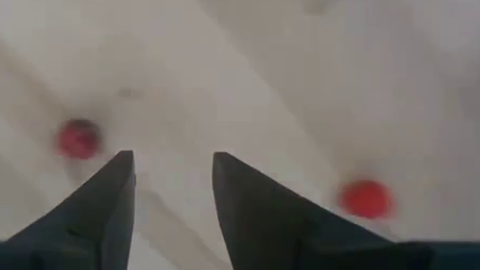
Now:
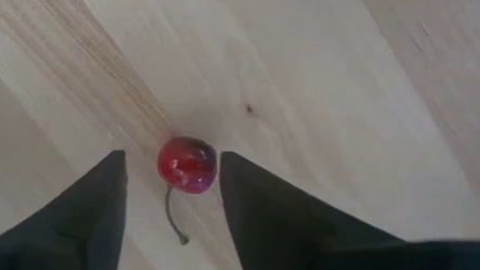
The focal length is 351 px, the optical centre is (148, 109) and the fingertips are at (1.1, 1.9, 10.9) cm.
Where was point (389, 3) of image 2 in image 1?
[222, 5]
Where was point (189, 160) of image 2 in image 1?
[83, 136]
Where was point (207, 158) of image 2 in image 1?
[94, 132]
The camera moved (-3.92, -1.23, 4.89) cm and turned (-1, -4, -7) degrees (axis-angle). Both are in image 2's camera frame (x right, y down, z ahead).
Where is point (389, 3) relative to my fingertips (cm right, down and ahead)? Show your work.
In image 1: (222, 5)
Lens distortion: small
Corrected for the turn = (222, 5) rotated by (1, 4, 7) degrees = (261, 8)
Disparity in x = 261 − 389 = -128 px
Pixels from centre = 261 − 148 = 113 px
Depth = (focal length × move right − pixels from centre × move ahead) / disparity = (351 × (-3.92) − 113 × 4.89) / (-128) = (-1375.92 − 552.57) / (-128) = -1928.49 / (-128) = 15.1 cm
Right of the camera = (x − centre x) × depth / focal length = (389 − 148) × 15.1 / 351 = 10.4 cm
Down from the camera = (y − centre y) × depth / focal length = (3 − 109) × 15.1 / 351 = -4.6 cm
From the fingertips = (right, down, depth) − fingertips = (10.4, -4.6, 15.1) − (1.1, 1.9, 10.9) = (9.3, -6.5, 4.2) cm
Would the fingertips close on that exact spot? no
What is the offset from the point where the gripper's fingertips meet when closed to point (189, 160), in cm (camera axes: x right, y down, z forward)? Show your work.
In image 1: (83, 136)
Lens distortion: small
Corrected for the turn = (83, 136) rotated by (1, 4, 7) degrees = (106, 123)
Disparity in x = 106 − 189 = -83 px
Pixels from centre = 106 − 148 = -42 px
Depth = (focal length × move right − pixels from centre × move ahead) / disparity = (351 × (-3.92) − (-42) × 4.89) / (-83) = (-1375.92 − (-205.38)) / (-83) = -1170.54 / (-83) = 14.1 cm
Right of the camera = (x − centre x) × depth / focal length = (189 − 148) × 14.1 / 351 = 1.6 cm
Down from the camera = (y − centre y) × depth / focal length = (160 − 109) × 14.1 / 351 = 2.0 cm
From the fingertips = (right, down, depth) − fingertips = (1.6, 2.0, 14.1) − (1.1, 1.9, 10.9) = (0.5, 0.1, 3.2) cm
Would the fingertips close on that exact spot? no
